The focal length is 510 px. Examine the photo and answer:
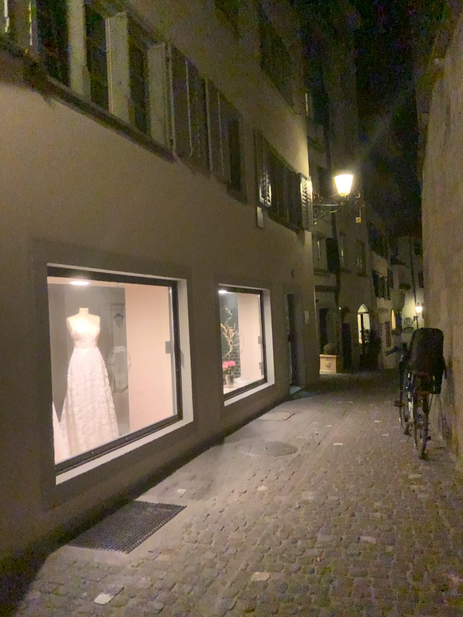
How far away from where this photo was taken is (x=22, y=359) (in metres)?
3.60

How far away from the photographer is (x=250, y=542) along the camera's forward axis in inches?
137

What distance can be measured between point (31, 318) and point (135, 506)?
5.98 feet

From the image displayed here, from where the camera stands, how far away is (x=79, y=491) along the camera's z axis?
4125 mm

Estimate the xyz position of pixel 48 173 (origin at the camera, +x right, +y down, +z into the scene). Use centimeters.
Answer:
(-141, -99, 397)

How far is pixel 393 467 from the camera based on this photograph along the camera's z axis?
4867mm

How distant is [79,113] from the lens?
14.4 feet

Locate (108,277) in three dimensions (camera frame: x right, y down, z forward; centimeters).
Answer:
(-113, -23, 475)

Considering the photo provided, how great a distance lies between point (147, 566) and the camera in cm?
327

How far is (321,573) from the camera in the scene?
9.86 feet

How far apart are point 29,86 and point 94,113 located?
83 cm

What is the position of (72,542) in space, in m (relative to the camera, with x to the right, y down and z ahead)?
(-1.13, 1.72, 3.66)

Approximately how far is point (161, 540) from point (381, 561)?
1.50m

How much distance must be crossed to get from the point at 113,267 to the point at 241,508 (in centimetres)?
238

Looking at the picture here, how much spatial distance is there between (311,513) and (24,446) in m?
2.15

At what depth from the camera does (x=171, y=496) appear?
4.43 metres

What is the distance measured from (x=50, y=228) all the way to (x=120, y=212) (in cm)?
107

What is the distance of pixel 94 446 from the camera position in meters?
4.62
